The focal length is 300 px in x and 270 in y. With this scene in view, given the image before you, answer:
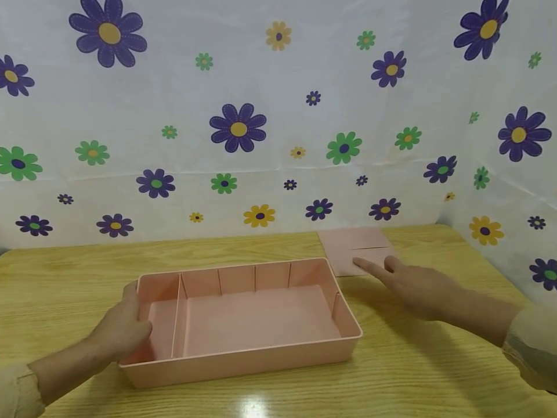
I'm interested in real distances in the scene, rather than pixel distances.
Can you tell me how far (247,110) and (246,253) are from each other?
0.32 m

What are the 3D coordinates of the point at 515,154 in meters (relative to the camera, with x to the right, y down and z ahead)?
(0.403, -0.102, 0.534)

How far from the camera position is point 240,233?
0.66m

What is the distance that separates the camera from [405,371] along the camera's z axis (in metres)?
0.43

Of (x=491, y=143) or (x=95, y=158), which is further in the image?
(x=491, y=143)

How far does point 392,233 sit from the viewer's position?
2.287 ft

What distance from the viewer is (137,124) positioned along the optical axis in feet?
1.59

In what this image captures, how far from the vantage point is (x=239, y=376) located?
1.358 feet

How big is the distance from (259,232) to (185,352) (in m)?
0.31

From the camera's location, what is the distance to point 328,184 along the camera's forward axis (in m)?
0.63

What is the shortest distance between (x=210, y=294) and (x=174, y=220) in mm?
200

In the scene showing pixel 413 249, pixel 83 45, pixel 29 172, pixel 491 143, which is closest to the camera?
pixel 83 45

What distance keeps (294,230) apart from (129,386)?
1.417 ft

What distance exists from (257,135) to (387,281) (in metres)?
0.34

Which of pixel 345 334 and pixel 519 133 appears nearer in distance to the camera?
pixel 345 334

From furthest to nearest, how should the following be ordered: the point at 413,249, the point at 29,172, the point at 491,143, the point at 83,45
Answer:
the point at 413,249 > the point at 491,143 > the point at 29,172 > the point at 83,45

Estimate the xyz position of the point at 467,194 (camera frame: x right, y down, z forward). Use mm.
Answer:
(404, -34, 666)

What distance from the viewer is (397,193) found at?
673 millimetres

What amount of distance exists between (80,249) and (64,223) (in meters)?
0.07

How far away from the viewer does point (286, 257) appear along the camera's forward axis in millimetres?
619

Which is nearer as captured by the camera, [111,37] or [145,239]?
[111,37]

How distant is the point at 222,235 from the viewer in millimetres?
653

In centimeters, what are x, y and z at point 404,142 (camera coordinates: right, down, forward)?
(24.4, -14.3, 59.6)
